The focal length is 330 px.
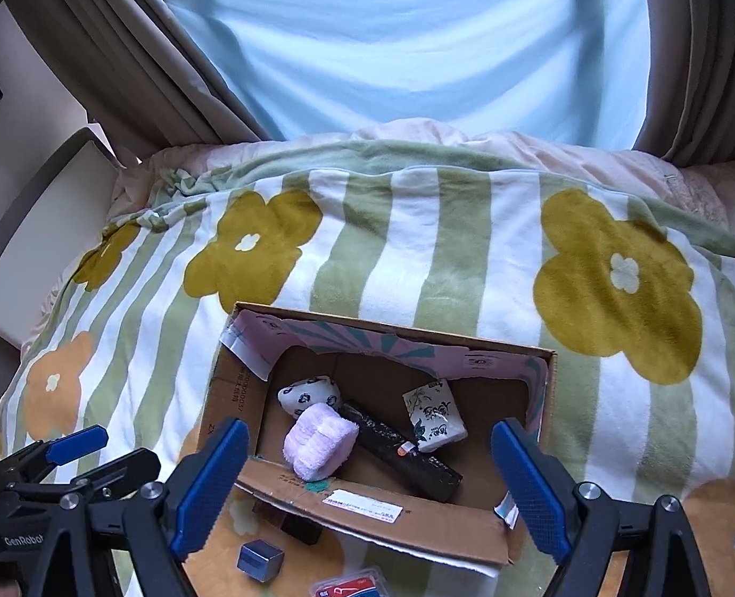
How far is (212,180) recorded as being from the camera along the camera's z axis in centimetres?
71.7

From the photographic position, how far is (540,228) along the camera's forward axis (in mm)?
375

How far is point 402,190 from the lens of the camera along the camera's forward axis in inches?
18.25

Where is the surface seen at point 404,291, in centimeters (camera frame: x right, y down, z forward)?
(4.4, -0.9, 38.5)

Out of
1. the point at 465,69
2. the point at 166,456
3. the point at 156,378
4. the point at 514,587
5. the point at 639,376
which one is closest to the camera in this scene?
the point at 514,587

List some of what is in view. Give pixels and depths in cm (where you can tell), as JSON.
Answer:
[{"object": "pink towel roll", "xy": [319, 441], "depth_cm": 29.8}, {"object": "white board", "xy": [42, 236]}, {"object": "open cardboard box", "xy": [367, 513], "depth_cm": 23.6}, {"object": "blue cube", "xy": [259, 558], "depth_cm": 25.3}]

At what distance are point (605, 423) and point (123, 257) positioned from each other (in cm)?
102.4

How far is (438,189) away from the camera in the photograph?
0.44 meters

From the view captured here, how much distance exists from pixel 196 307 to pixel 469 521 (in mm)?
496

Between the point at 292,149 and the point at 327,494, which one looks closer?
the point at 327,494

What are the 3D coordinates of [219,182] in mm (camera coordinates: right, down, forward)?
(-364, -292, 701)

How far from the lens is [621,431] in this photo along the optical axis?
0.24m

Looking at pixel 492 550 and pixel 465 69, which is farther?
pixel 465 69

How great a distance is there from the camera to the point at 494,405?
0.991 ft

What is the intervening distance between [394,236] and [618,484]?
42.0cm

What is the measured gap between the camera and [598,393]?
0.861 feet

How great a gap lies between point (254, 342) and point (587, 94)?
0.88 m

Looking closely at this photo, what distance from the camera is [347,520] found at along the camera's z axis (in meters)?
0.22
